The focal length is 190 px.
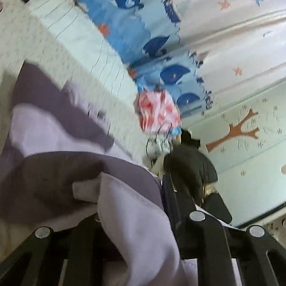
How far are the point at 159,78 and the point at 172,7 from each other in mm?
493

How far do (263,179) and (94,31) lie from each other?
1.753 metres

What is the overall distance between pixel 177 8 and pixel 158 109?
65.5cm

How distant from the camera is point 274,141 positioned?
1545 mm

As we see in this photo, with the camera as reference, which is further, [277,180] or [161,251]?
[277,180]

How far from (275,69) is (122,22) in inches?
58.52

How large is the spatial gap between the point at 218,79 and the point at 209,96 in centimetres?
20.5

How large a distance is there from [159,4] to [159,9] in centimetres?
3.1

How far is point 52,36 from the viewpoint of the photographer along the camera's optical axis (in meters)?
0.571

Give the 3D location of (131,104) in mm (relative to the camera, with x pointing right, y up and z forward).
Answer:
(-67, 212, 1077)

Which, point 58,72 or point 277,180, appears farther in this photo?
point 277,180

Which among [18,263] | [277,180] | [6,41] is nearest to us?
[18,263]

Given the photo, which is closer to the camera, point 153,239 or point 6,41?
point 153,239

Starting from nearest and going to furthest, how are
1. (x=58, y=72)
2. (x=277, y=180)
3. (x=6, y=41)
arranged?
(x=6, y=41) → (x=58, y=72) → (x=277, y=180)

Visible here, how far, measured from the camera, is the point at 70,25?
2.228 feet

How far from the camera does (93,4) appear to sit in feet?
2.726

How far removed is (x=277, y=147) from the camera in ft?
4.971

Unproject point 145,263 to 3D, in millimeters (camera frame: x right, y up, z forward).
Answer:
(1, -44, 61)

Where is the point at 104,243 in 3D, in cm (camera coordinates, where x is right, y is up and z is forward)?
(-1.6, -4.1, 7.0)

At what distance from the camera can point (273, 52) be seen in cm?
128.5

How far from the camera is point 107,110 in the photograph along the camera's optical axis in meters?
0.777

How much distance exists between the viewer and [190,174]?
833 mm

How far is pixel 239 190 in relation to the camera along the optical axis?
1.574 meters
